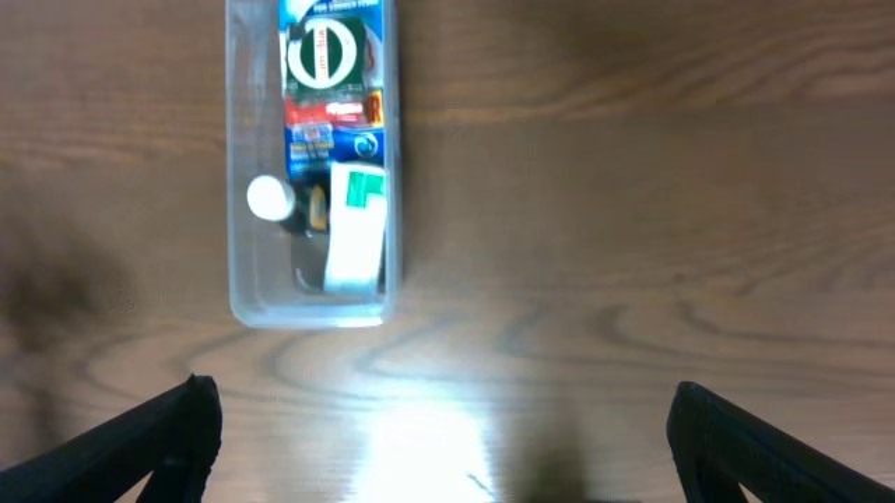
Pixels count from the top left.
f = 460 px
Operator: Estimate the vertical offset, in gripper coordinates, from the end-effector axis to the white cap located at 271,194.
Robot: The up/down offset of the white cap located at 271,194 from the tool axis, in the gripper's frame, is 1.2 in down.
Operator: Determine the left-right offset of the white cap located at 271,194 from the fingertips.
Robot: For the white cap located at 271,194: 5.1 in to the left.
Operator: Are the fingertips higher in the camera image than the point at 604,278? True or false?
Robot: False.
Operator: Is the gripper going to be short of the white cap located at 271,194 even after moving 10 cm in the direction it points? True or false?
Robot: true
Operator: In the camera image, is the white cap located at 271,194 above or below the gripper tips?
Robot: The white cap located at 271,194 appears above the gripper tips in the camera image.
